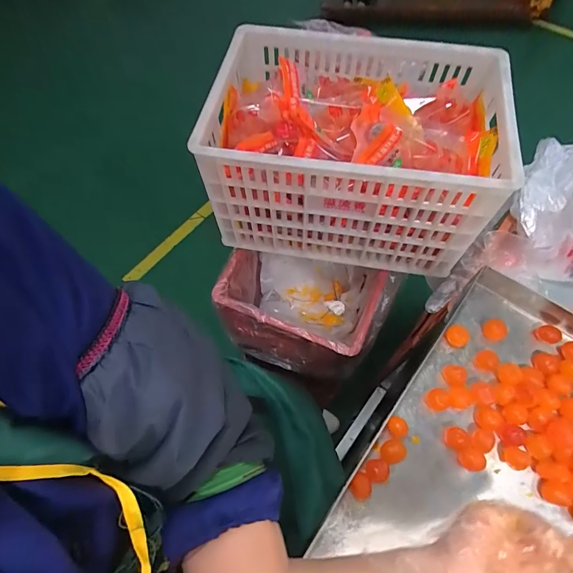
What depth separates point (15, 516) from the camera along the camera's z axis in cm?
18.1

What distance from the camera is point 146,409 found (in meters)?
0.228

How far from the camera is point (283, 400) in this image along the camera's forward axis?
64.0cm

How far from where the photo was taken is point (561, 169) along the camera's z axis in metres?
0.761

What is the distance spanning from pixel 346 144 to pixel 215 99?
8.49 inches

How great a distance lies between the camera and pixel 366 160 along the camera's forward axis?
0.517m

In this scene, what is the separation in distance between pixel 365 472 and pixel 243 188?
44.8 cm

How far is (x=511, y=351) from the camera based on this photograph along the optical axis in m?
0.521

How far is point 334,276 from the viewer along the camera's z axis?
88.4cm

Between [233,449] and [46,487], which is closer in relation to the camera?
[46,487]

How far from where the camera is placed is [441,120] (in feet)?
1.972

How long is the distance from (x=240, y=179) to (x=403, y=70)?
35.0 centimetres

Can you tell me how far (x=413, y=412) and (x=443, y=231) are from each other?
0.947 feet

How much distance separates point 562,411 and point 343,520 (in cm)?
32.3

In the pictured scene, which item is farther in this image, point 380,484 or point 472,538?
point 380,484

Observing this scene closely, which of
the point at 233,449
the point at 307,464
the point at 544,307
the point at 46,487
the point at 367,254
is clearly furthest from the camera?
the point at 367,254

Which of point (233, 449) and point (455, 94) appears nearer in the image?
point (233, 449)

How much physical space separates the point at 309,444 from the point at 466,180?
0.471 metres

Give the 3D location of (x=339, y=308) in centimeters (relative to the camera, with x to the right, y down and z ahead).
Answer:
(11.7, 4.9, 81.1)

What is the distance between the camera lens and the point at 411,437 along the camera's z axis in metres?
0.478

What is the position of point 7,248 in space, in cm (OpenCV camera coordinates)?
(-13.5, -1.8, 17.6)

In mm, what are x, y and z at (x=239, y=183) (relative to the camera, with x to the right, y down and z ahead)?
(-75, -164, 580)

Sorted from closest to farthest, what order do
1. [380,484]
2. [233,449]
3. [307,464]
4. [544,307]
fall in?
[233,449]
[380,484]
[544,307]
[307,464]
